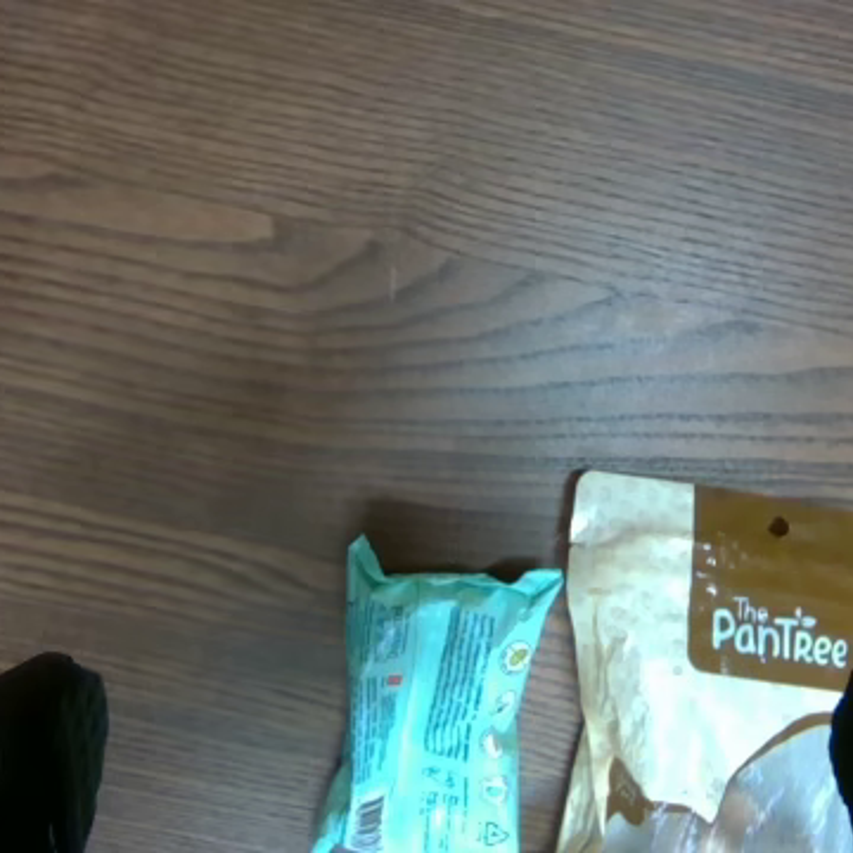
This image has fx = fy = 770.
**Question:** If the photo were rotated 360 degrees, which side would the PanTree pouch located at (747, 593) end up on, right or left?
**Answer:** Right.

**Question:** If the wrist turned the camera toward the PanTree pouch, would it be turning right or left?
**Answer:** Right.

